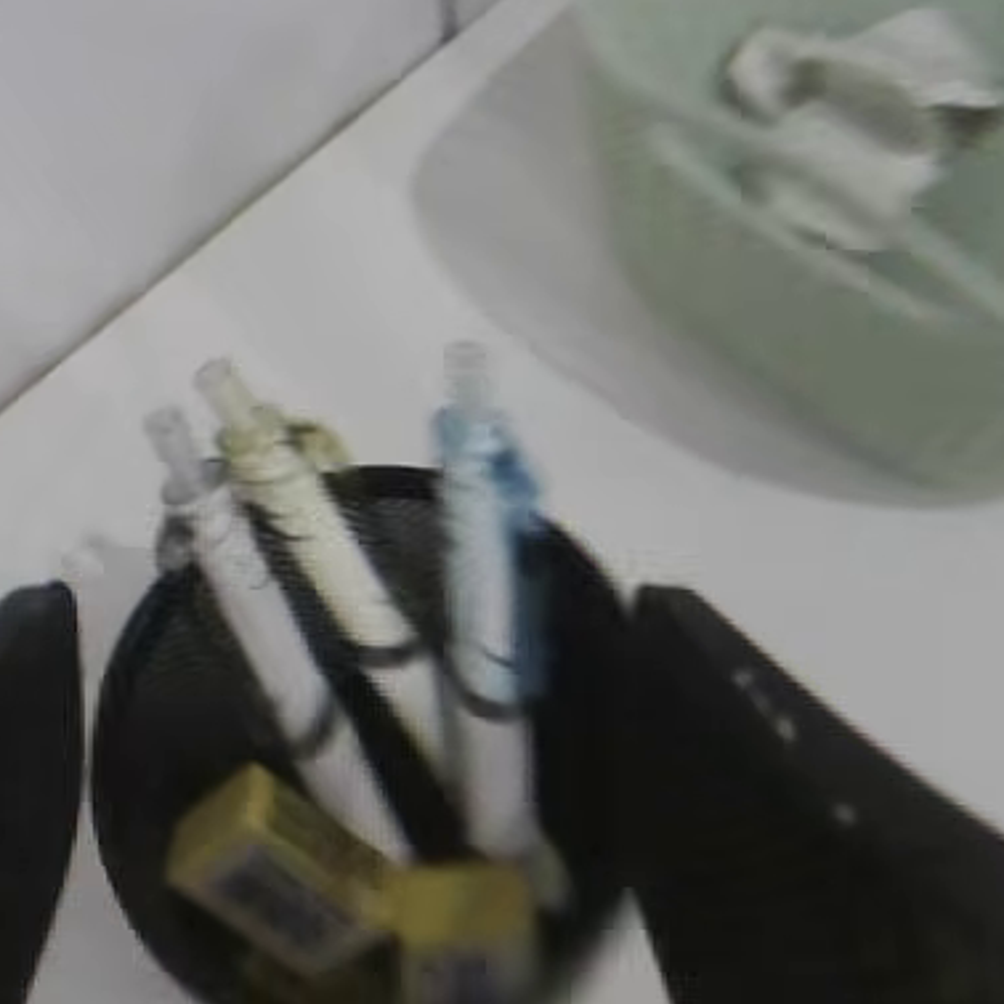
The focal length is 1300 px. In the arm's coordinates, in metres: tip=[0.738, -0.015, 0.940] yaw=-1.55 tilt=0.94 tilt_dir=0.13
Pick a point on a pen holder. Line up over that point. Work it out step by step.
Pen holder: at (184, 710)
Going straight down, the gripper lands at: (418, 856)
Offset right in the image ~ -0.034 m
Offset up in the image ~ 0.019 m
Image right, in the arm's axes = (cos(yaw), sin(yaw)) = (cos(-1.55), sin(-1.55)) = (0.021, -1.000)
Image up, in the arm's axes = (-sin(yaw), cos(yaw)) = (1.000, 0.021)
Move = offset right * image right + offset up * image up = -0.034 * (0.021, -1.000) + 0.019 * (1.000, 0.021) = (0.018, 0.034) m
New position = tip + move = (0.738, -0.015) + (0.018, 0.034) = (0.756, 0.019) m
Distance to move = sqrt(0.018**2 + 0.034**2) = 0.038 m
Lined up already (within 0.02 m)? 0.038 >= 0.02, so no
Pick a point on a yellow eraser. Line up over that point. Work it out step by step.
Yellow eraser: at (258, 856)
Going straight down, the gripper lands at: (418, 856)
Offset right in the image ~ -0.022 m
Offset up in the image ~ -0.003 m
Image right, in the arm's axes = (cos(yaw), sin(yaw)) = (cos(-1.55), sin(-1.55)) = (0.021, -1.000)
Image up, in the arm's axes = (-sin(yaw), cos(yaw)) = (1.000, 0.021)
Move = offset right * image right + offset up * image up = -0.022 * (0.021, -1.000) + (-0.003) * (1.000, 0.021) = (-0.003, 0.022) m
New position = tip + move = (0.738, -0.015) + (-0.003, 0.022) = (0.735, 0.007) m
Distance to move = sqrt((-0.003)**2 + 0.022**2) = 0.022 m
Lined up already (within 0.02 m)? 0.022 >= 0.02, so no
